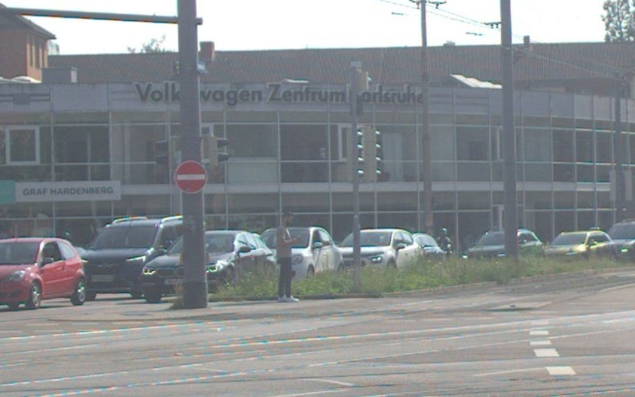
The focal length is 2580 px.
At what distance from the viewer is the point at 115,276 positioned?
58.7m

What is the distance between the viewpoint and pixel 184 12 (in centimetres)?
4826

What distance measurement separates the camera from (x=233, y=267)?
177 ft

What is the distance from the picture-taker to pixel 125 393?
23.3m

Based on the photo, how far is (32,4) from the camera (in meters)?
48.9

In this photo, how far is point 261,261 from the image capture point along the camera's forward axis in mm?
52132

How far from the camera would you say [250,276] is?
52920 millimetres

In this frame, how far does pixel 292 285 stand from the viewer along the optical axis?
172ft
